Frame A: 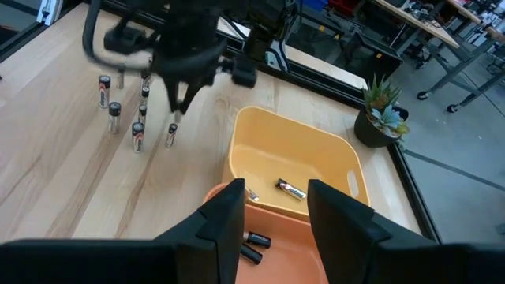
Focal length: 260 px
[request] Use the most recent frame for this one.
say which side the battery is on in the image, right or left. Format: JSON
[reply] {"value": "left"}
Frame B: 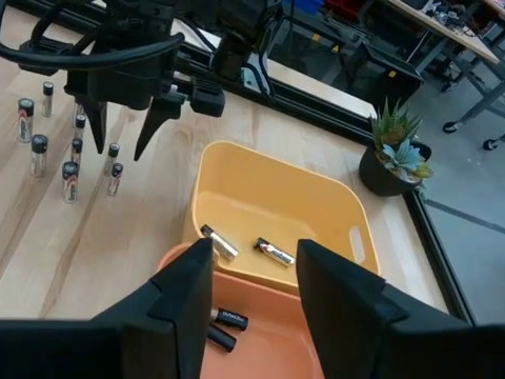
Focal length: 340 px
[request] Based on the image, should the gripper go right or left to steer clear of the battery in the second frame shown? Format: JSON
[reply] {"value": "right"}
